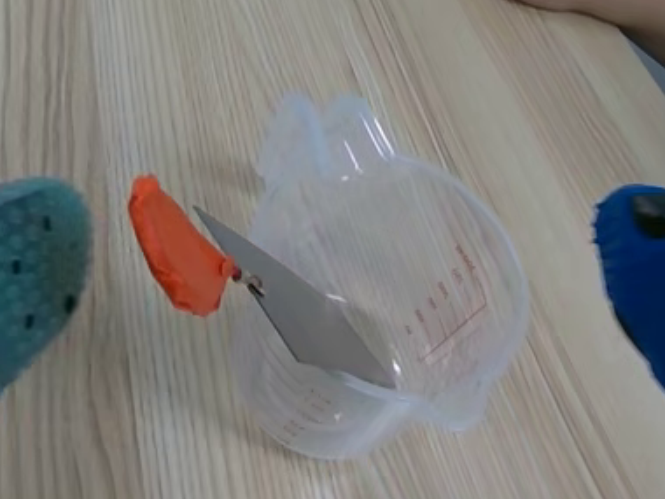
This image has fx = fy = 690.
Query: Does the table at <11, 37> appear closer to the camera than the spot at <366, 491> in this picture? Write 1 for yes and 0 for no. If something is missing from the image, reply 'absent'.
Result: 0
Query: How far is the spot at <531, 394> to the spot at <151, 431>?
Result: 6.4 inches
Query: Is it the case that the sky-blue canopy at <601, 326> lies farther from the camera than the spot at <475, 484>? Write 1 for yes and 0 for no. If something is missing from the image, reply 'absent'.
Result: absent
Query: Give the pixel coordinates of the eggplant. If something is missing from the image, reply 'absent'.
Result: absent
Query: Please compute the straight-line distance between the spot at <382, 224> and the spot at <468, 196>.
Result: 1.6 inches
